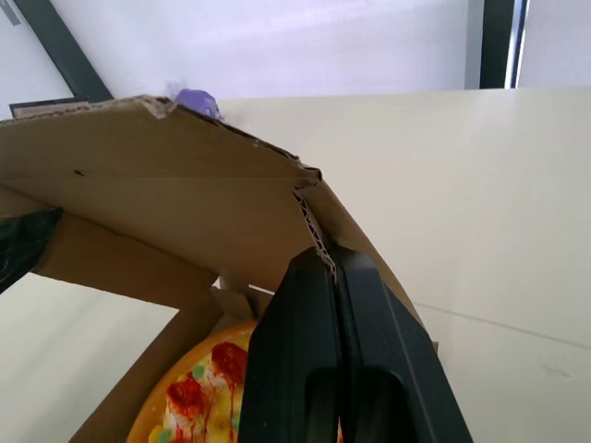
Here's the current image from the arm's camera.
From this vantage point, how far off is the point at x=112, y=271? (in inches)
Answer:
9.0 inches
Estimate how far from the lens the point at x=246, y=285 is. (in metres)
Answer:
0.277 metres
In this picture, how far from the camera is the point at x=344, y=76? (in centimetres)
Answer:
83.7 centimetres
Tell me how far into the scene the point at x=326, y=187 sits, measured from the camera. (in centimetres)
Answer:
7.4 centimetres
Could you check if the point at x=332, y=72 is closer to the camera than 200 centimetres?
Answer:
Yes
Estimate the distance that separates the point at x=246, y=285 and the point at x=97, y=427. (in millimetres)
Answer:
138 millimetres
